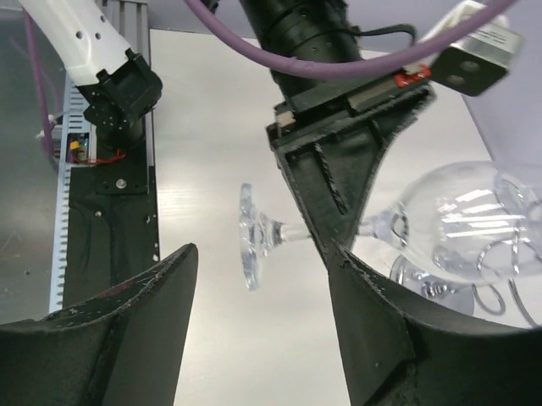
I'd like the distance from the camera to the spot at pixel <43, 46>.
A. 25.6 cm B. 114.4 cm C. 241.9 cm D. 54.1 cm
D
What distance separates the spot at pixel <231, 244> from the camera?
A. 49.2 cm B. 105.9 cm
A
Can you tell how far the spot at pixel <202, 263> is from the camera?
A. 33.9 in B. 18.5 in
B
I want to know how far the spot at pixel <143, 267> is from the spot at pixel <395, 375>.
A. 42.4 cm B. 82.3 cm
A
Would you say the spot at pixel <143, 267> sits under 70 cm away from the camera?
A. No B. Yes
B
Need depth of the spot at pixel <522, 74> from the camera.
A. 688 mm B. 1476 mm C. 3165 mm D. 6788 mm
A
